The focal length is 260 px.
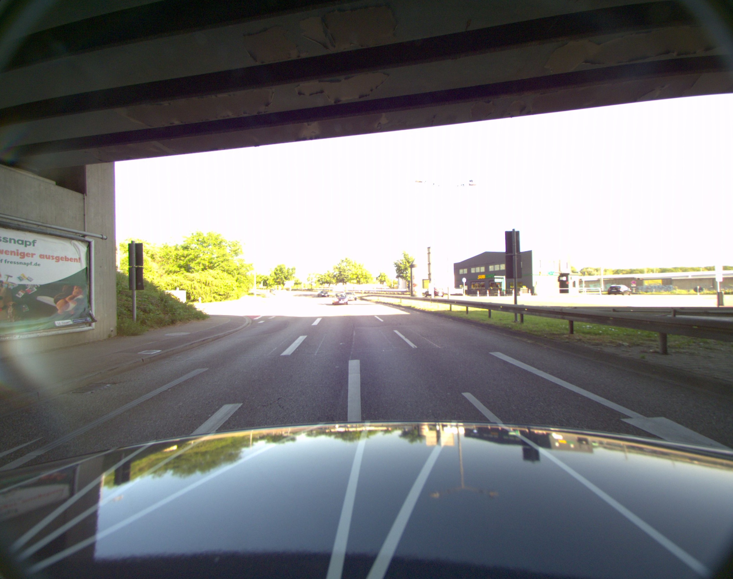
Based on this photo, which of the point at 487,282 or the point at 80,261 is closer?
the point at 80,261

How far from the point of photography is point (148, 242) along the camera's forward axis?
236 feet

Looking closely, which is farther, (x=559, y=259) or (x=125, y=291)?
(x=559, y=259)

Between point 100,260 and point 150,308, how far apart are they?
166 inches

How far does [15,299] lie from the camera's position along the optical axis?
609cm

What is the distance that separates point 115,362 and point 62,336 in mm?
2407

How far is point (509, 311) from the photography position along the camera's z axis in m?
8.93

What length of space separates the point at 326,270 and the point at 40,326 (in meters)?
68.5

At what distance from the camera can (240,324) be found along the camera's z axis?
14343 mm

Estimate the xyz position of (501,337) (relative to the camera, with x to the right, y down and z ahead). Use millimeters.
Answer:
(4279, 1431, 8265)

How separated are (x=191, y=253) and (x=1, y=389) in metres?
61.1

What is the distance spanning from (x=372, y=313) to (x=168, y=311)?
11.7 meters

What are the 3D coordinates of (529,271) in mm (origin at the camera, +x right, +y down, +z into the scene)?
(26243, -3427, 41782)

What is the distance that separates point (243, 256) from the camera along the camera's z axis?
58.6 meters

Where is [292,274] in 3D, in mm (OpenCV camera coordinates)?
(-16408, -3966, 56276)

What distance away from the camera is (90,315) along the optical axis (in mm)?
7649

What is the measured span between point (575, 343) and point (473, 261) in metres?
49.5

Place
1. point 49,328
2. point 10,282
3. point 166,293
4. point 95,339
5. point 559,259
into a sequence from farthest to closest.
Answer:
1. point 559,259
2. point 166,293
3. point 95,339
4. point 49,328
5. point 10,282

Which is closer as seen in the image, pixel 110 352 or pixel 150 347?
pixel 110 352

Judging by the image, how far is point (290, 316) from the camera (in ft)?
60.2

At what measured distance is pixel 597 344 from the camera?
20.2 feet

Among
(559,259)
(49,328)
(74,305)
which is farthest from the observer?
(559,259)

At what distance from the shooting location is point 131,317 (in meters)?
10.5
